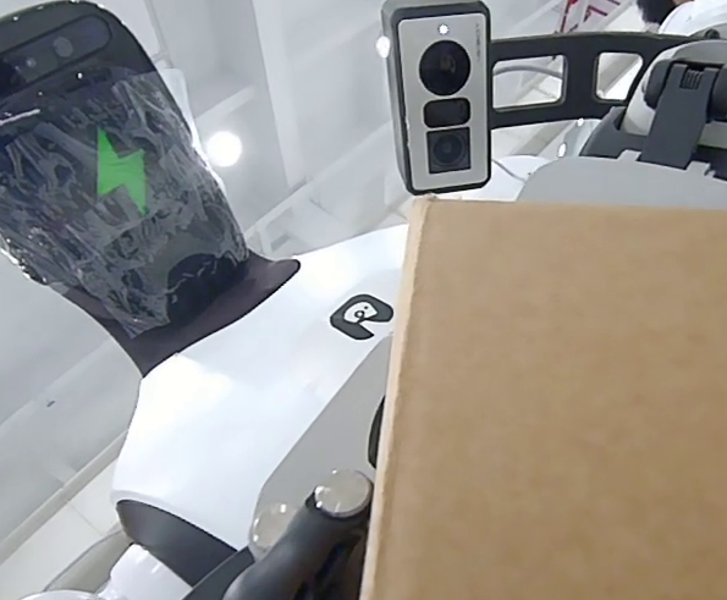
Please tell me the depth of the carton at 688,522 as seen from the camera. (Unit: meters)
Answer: 0.057 meters
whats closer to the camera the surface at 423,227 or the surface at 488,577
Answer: The surface at 488,577
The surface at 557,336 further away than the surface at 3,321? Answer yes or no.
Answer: No
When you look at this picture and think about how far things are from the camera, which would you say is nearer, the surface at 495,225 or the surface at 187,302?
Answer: The surface at 495,225
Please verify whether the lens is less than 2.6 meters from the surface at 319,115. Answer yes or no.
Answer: No
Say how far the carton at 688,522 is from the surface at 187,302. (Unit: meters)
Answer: 0.435 meters
